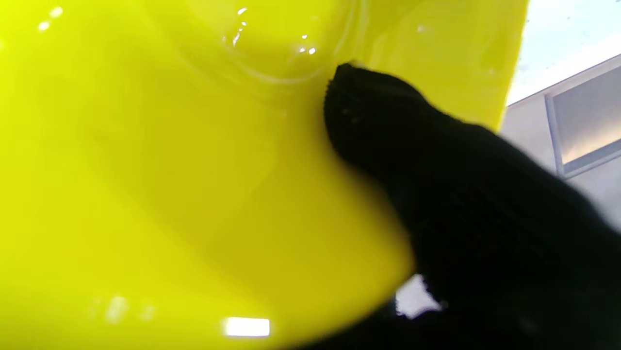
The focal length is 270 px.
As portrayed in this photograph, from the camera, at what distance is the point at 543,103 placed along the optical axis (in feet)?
1.223

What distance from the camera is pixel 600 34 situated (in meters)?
0.343

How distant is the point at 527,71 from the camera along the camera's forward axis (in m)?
0.355

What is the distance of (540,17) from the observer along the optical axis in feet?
1.083

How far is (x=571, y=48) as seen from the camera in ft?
1.131

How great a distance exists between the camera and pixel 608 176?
381mm

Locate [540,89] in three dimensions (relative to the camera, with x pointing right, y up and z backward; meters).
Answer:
(0.335, 0.118, -0.364)

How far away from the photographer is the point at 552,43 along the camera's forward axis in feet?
1.117

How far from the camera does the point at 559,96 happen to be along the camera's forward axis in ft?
1.198

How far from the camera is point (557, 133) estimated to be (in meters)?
0.385
